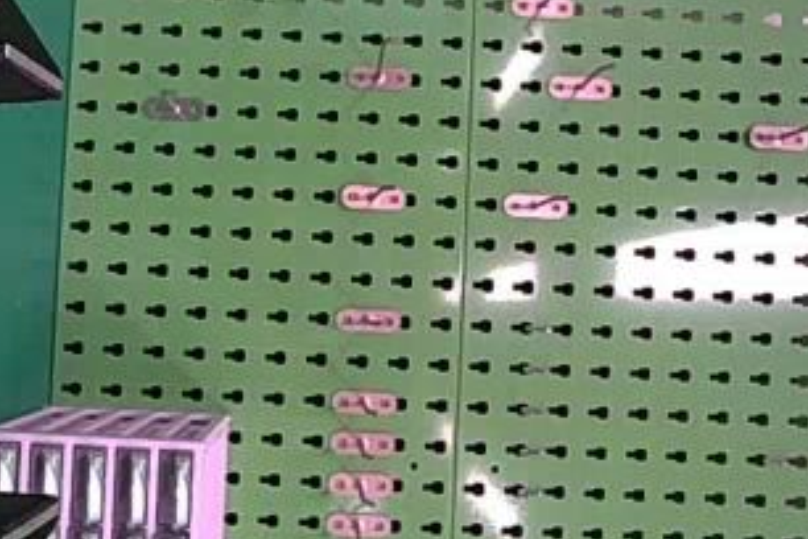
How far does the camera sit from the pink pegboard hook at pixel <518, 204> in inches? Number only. 27.2
